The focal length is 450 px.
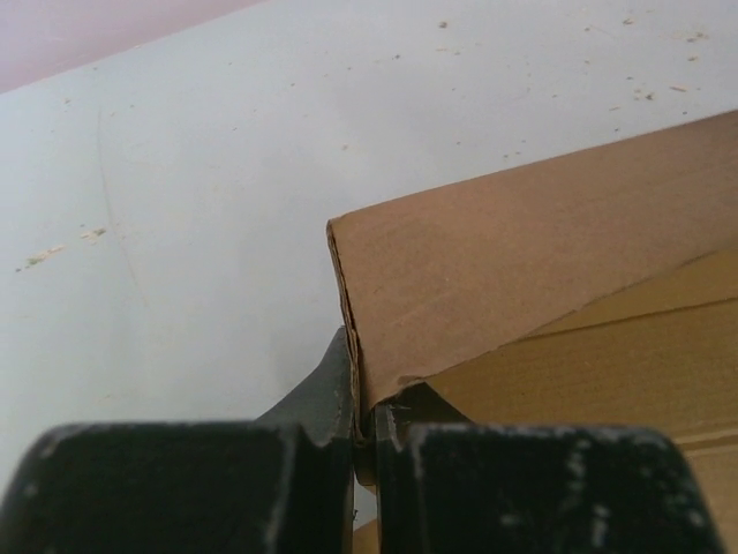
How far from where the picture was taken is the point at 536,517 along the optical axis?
0.029 metres

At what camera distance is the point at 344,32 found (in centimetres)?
40.6

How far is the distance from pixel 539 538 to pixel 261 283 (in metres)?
0.233

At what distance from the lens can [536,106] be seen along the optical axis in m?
0.300

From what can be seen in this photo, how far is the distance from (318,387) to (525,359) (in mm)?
107

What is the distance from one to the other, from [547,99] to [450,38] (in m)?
0.116

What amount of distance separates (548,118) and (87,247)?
313 mm

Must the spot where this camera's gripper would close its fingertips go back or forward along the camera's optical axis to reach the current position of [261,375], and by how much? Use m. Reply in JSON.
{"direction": "forward", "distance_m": 0.066}

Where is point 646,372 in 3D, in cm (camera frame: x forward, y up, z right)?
(17.6, -3.5, 10.8)

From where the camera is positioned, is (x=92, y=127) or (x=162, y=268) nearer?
(x=162, y=268)

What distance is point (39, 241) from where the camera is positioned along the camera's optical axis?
0.302m

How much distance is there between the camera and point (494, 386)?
0.570ft

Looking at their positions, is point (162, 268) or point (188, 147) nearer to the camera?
point (162, 268)

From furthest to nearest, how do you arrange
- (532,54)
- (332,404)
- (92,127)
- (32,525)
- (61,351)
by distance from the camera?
(92,127) → (532,54) → (61,351) → (332,404) → (32,525)

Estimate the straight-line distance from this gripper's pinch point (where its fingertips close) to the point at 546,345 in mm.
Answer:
76

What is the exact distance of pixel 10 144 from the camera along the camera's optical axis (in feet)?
1.260

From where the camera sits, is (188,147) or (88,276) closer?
(88,276)

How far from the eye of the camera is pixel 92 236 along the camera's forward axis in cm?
29.6

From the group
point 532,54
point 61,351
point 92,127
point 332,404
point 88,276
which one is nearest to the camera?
point 332,404

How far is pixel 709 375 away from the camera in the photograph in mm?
174

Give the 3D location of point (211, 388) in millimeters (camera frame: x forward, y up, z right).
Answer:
(215, -51, -78)

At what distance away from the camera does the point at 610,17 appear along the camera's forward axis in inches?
13.79

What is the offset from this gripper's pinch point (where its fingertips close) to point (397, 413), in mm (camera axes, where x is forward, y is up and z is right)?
(-65, -7, 6)

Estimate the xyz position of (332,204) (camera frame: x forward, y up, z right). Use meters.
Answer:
(0.276, 0.048, -0.025)

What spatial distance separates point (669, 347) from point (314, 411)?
161mm

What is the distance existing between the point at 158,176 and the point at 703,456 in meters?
0.355

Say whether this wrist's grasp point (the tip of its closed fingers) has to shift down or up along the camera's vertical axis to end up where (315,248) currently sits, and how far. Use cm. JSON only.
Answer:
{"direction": "up", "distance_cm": 3.7}
